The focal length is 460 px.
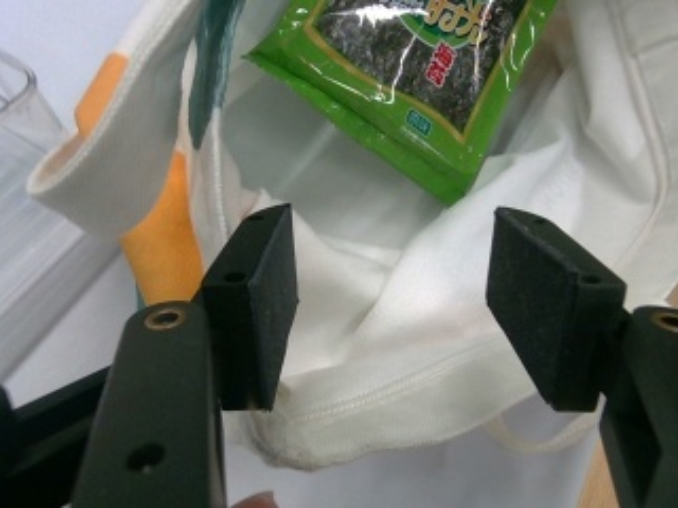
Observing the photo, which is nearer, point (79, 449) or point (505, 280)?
point (79, 449)

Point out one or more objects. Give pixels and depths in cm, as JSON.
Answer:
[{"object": "packet", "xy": [412, 64], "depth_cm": 20.6}]

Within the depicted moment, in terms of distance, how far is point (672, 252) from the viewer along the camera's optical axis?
6.53 inches

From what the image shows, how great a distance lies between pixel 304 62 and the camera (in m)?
0.195

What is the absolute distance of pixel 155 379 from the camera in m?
0.063

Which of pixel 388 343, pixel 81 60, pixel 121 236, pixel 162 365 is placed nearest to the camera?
pixel 162 365

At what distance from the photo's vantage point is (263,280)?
87mm

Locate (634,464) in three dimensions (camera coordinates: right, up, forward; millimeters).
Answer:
(43, -31, 64)

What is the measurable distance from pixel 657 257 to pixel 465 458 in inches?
4.50

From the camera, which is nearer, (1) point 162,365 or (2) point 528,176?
(1) point 162,365

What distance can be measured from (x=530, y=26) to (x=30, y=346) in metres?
0.270

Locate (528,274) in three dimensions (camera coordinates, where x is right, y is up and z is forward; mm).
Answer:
(40, -4, 95)

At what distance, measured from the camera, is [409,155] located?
0.698 feet

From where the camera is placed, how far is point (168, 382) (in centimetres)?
6.3

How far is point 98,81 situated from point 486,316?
0.552ft

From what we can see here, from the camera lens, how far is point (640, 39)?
21.6 cm

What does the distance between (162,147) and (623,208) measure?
0.667 ft

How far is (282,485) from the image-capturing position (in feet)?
0.610
